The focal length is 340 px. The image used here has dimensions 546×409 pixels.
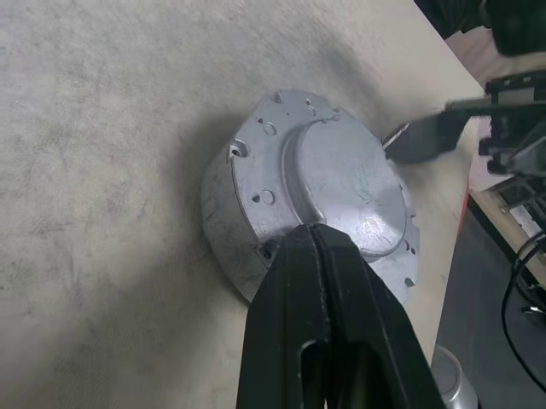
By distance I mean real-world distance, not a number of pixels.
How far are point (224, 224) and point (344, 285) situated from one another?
5.1 cm

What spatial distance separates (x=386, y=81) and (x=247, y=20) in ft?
0.507

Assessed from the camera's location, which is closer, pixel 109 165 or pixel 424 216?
pixel 109 165

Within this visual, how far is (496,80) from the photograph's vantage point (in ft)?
0.674

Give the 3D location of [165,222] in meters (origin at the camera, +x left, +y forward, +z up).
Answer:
(0.039, 0.122, -0.006)

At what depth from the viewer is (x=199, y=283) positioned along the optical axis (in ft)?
0.395

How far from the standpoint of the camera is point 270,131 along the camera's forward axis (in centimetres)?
11.9

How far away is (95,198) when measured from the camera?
0.110 metres

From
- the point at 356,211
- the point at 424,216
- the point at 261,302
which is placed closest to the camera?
the point at 261,302

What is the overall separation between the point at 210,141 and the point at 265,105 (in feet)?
0.118

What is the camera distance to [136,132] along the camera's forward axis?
129 mm

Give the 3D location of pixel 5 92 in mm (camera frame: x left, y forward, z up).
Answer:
(85, 105, 36)

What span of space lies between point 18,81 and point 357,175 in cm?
12.0

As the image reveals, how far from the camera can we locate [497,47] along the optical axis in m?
0.193

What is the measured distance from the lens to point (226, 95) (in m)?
0.168

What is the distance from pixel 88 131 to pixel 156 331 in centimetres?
7.3

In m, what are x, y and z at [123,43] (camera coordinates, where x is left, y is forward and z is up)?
(0.063, 0.139, 0.069)

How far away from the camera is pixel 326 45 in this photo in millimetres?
260

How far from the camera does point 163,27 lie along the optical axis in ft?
0.515

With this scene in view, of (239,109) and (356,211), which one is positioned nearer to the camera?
(356,211)

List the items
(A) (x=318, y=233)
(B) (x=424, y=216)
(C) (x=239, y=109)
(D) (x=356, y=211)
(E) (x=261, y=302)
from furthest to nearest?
(B) (x=424, y=216) > (C) (x=239, y=109) > (D) (x=356, y=211) > (A) (x=318, y=233) > (E) (x=261, y=302)

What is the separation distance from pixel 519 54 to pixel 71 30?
0.224 metres
